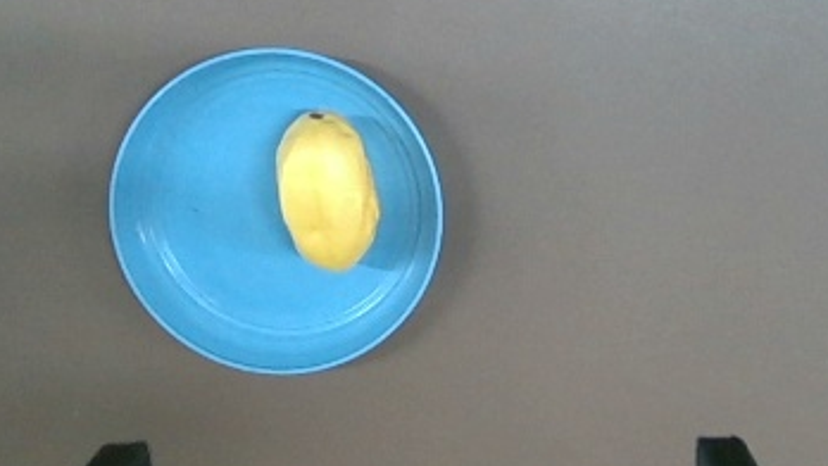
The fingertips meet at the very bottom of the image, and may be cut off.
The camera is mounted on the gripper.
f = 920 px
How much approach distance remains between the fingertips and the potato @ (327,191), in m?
0.337m

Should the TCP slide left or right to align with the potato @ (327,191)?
left

